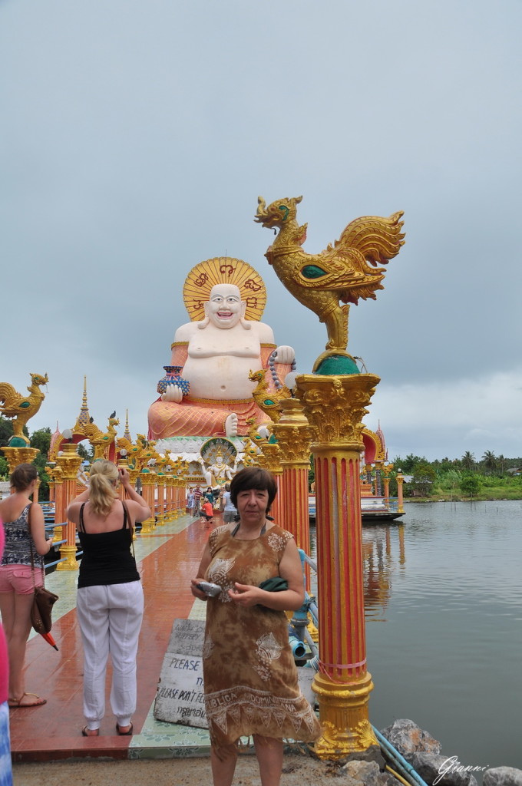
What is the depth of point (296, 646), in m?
4.926
